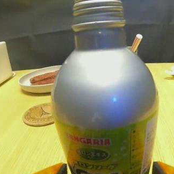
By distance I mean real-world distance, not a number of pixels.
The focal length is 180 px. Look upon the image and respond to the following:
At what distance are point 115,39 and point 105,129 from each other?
56 mm

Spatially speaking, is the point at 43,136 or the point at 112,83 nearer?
the point at 112,83

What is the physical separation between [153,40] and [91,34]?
0.67m

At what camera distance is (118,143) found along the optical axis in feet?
0.29

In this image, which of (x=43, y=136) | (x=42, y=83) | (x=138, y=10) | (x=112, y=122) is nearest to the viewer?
(x=112, y=122)

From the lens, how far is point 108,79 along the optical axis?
0.09m

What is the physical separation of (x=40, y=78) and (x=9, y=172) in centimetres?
40.1

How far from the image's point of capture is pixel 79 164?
4.08 inches

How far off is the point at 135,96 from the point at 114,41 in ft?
0.12

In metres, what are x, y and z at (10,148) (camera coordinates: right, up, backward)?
(-0.131, -0.114, -0.257)

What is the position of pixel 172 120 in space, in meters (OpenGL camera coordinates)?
(0.148, -0.067, -0.276)

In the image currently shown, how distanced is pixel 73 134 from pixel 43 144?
7.69 inches

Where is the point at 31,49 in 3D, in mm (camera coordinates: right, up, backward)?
(-273, 211, -811)

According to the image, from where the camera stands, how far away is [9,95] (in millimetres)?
486

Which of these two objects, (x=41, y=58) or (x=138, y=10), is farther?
(x=41, y=58)

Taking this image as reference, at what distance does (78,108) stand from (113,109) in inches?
0.71

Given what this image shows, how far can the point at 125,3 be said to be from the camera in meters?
0.64

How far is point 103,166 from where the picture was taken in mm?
97

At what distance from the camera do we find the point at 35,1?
2.376 ft

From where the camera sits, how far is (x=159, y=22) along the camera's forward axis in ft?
2.09

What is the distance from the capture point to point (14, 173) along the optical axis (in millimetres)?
203

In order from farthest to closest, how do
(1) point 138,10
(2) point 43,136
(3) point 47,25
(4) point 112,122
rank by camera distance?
(3) point 47,25 > (1) point 138,10 > (2) point 43,136 > (4) point 112,122

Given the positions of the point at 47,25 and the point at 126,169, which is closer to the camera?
the point at 126,169
